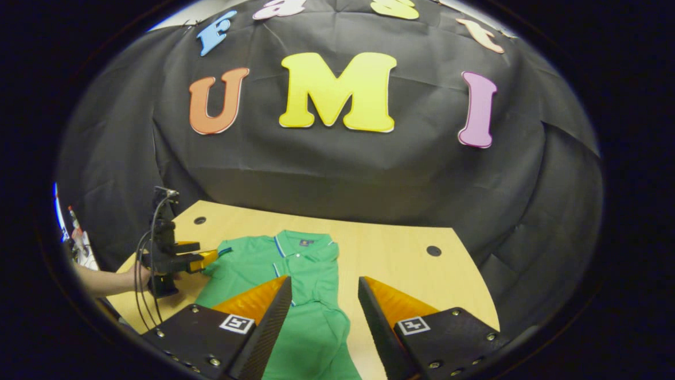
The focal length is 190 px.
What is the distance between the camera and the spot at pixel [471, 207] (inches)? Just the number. 22.3
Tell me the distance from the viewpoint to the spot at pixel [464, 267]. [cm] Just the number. 41.1
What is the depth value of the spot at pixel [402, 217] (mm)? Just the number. 629
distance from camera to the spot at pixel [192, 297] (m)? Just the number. 0.247
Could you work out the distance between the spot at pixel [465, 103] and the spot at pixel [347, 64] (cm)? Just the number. 39.5
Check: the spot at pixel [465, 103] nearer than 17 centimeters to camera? nope
